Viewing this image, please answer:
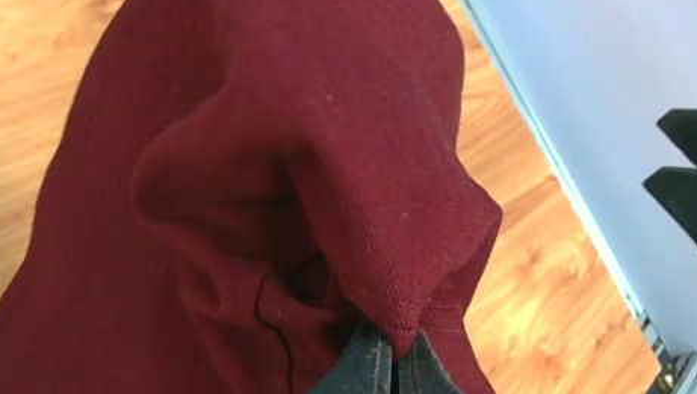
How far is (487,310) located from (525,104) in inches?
12.43

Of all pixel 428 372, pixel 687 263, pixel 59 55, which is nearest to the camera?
pixel 428 372

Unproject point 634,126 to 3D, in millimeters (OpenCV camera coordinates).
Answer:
(324, -81, 724)

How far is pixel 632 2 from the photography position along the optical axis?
678 millimetres

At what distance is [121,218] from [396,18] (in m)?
0.090

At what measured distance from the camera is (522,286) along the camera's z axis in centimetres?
62.6

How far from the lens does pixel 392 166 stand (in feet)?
0.416

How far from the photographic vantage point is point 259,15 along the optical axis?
5.65 inches

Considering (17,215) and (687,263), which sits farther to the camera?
(687,263)

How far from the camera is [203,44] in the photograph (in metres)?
0.166

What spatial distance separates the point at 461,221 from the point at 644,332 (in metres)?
0.727

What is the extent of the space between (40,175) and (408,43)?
33.3cm

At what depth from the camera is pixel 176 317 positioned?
168 mm

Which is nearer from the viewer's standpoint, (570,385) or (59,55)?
(59,55)

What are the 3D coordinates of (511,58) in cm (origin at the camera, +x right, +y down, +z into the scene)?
(20.0, -16.9, 80.1)

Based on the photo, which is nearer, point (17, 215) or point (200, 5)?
point (200, 5)

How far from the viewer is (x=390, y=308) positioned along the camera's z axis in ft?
0.377

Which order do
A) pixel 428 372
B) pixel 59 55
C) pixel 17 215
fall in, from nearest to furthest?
pixel 428 372 → pixel 17 215 → pixel 59 55

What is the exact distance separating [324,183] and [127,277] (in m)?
0.082

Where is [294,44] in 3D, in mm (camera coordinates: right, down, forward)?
(-11, -31, 137)

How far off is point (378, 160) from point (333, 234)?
1.7 cm

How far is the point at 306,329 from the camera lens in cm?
13.1

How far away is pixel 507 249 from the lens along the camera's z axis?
2.063 ft
